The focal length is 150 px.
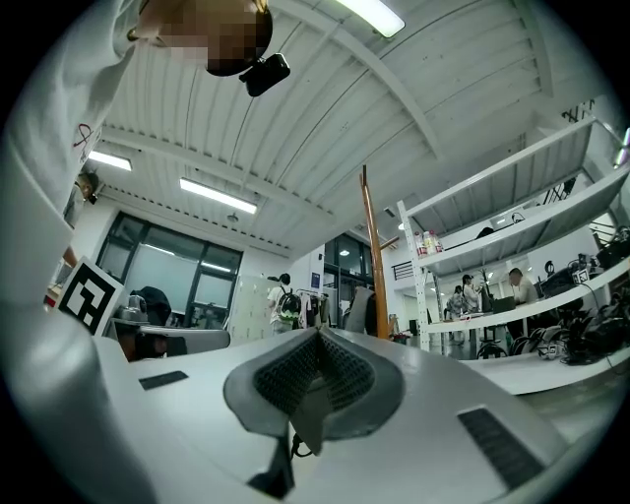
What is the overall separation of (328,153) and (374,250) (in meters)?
1.703

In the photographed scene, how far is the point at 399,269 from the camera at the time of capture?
264.64 inches

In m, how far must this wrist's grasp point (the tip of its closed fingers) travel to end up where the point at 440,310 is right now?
1.602

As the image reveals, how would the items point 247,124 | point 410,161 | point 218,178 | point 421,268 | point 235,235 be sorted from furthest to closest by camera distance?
point 235,235
point 218,178
point 410,161
point 247,124
point 421,268

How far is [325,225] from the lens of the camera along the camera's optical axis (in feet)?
9.481

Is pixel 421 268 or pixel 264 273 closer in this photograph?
pixel 421 268

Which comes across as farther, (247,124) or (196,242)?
(196,242)

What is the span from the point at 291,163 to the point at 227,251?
2.959 meters

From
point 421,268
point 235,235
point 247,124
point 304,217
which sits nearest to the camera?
point 421,268

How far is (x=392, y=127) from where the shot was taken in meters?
1.257

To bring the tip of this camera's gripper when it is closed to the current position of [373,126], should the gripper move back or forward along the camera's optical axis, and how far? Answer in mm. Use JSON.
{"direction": "forward", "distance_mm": 1181}

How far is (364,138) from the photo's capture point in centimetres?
142.9

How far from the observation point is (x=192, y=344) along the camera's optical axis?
686 mm

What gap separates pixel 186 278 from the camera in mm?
2848

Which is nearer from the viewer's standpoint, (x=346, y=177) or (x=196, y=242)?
(x=346, y=177)

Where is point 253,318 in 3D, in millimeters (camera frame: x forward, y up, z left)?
(2942, -1414, 1380)

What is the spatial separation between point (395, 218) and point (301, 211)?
15.524 ft

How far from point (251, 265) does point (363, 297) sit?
144.03 inches

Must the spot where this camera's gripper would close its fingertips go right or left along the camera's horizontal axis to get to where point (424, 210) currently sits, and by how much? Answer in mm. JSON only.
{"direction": "right", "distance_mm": 819}

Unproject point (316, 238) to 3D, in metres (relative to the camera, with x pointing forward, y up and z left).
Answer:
(3.157, 0.317, 0.010)

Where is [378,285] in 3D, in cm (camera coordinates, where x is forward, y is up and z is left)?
(43.2, -10.0, -18.9)

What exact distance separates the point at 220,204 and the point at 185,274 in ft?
6.307

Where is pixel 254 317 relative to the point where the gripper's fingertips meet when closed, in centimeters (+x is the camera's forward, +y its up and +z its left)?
(285.2, -134.4, 135.6)

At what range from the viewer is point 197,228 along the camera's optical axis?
9.820ft

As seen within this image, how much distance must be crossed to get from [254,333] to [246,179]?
2967mm

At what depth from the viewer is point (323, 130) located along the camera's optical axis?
4.552ft

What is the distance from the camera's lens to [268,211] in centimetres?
275.4
